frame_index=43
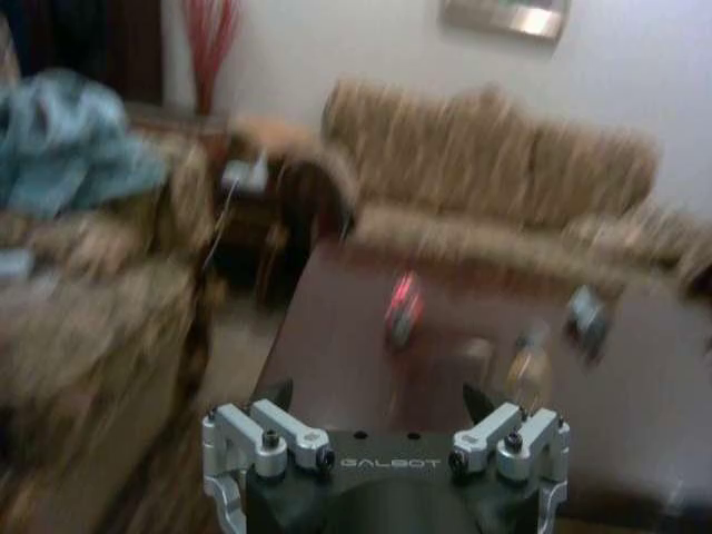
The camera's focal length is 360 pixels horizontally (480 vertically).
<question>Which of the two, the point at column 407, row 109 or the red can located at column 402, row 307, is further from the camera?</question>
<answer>point at column 407, row 109</answer>
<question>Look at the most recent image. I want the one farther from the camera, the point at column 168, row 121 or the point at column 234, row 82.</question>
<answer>point at column 234, row 82</answer>
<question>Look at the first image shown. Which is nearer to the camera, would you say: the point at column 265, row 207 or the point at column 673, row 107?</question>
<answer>point at column 265, row 207</answer>
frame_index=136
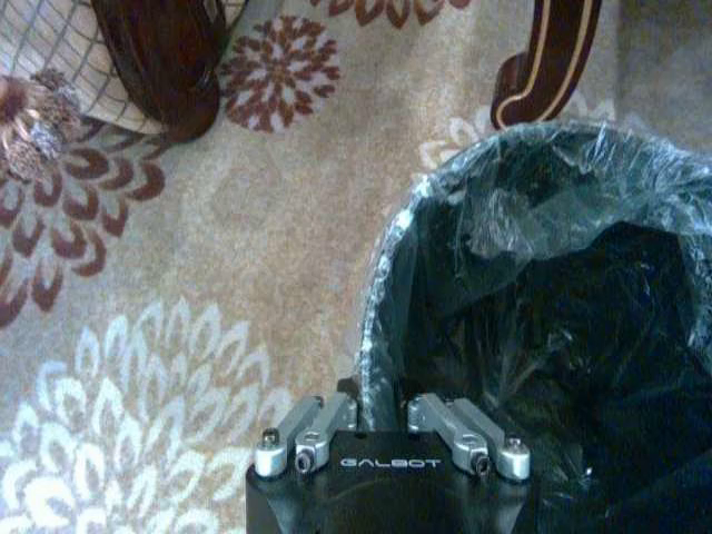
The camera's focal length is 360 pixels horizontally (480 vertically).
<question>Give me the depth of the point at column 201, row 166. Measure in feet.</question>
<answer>2.3</answer>
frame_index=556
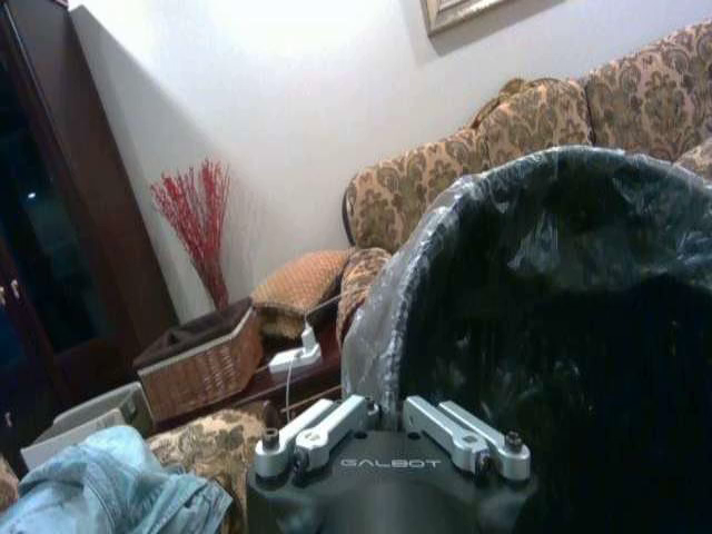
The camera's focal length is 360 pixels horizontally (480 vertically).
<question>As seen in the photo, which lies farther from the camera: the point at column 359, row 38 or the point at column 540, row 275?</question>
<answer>point at column 359, row 38</answer>
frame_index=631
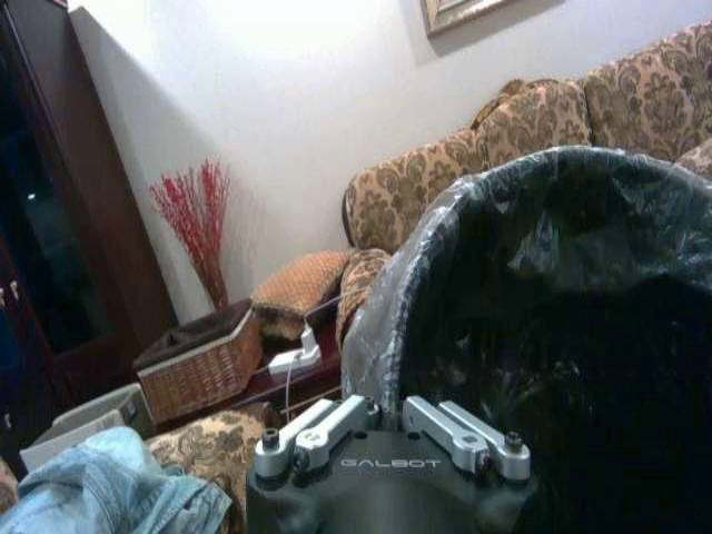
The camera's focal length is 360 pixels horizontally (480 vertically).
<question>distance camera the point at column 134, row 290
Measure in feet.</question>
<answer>6.1</answer>
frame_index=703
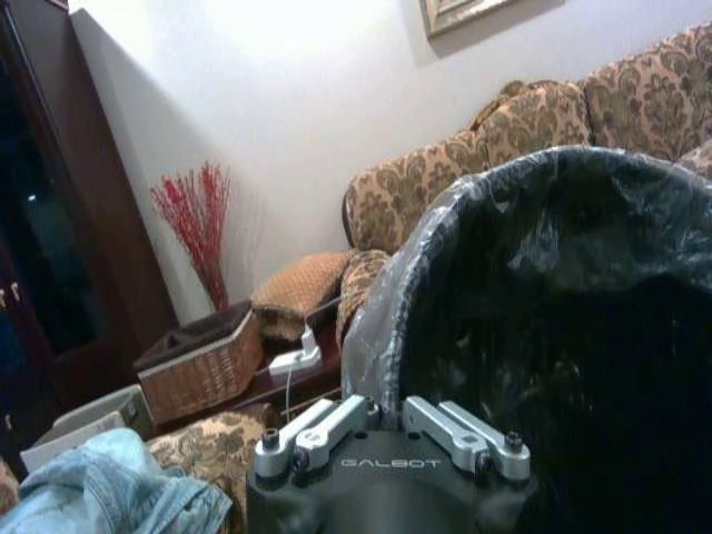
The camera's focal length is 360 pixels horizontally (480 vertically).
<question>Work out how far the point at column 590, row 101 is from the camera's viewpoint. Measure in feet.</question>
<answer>5.9</answer>
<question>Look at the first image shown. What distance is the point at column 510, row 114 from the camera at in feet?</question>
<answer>7.2</answer>
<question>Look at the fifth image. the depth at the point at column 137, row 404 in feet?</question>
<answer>5.2</answer>
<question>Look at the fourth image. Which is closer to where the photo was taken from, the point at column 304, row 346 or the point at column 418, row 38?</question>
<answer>point at column 304, row 346</answer>
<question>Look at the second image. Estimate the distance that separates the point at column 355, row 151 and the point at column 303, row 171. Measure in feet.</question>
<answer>0.3</answer>
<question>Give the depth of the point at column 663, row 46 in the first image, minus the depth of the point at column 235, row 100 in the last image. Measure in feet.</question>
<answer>1.1</answer>
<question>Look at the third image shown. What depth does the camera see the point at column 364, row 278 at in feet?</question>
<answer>4.8</answer>
